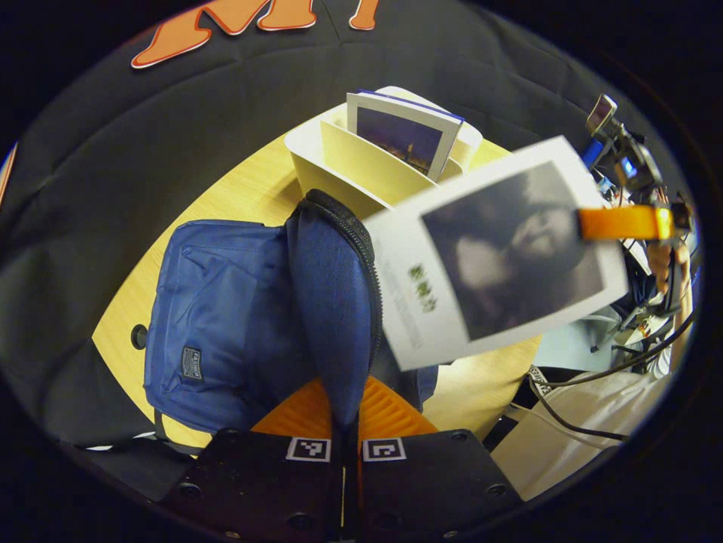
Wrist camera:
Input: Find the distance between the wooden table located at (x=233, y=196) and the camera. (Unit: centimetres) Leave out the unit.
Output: 42.5
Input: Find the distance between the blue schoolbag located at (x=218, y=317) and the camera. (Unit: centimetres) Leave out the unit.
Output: 27.6
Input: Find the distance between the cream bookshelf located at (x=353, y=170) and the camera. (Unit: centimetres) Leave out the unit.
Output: 37.3
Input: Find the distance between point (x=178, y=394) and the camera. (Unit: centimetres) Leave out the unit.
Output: 21.5
